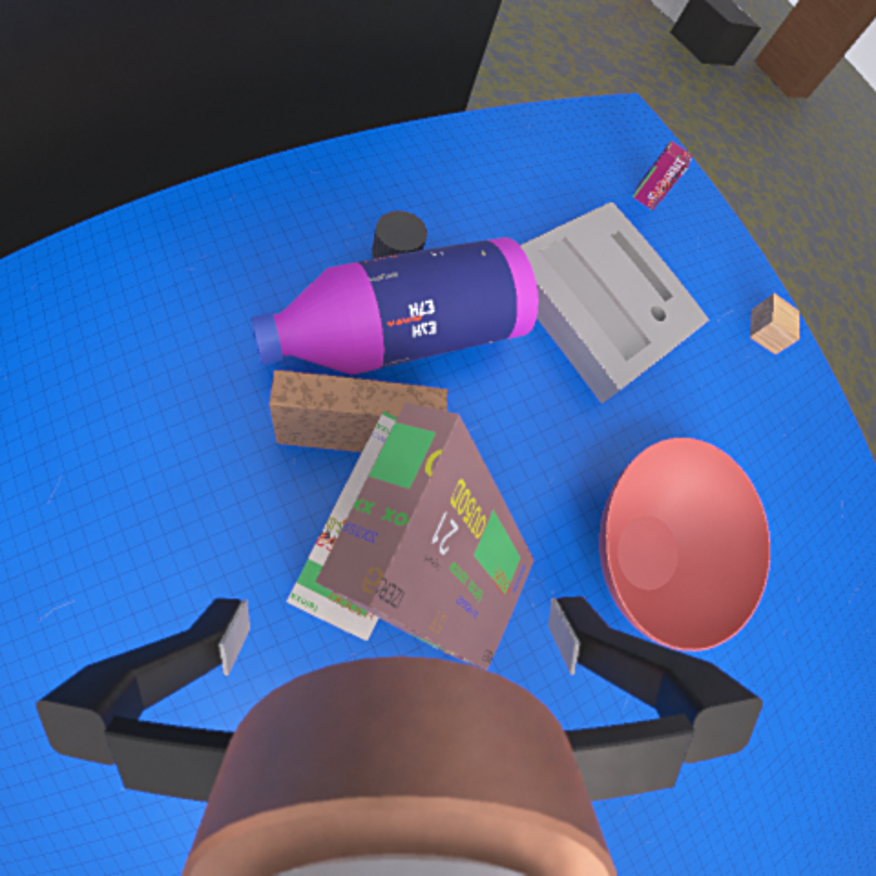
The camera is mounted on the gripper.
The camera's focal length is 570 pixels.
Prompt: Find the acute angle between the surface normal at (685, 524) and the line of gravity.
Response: 42 degrees

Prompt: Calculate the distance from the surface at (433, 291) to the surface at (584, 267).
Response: 15.2 cm

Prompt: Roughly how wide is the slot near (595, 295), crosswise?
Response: 3.1 cm

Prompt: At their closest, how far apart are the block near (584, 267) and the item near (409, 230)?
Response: 6.1 cm

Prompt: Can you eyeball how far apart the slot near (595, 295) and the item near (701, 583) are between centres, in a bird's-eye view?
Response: 18.6 cm

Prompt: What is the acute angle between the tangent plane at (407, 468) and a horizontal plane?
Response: 33 degrees

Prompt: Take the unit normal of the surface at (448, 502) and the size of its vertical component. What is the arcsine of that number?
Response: 33 degrees

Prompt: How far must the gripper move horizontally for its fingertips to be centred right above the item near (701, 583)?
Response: 20.7 cm

